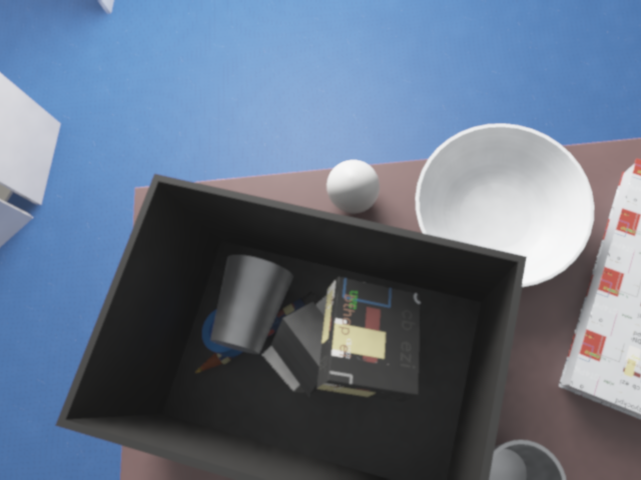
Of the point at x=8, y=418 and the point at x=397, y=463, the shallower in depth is the point at x=397, y=463.
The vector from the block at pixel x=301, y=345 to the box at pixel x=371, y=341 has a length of 6 cm.
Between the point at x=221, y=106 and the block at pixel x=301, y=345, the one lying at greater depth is the point at x=221, y=106.
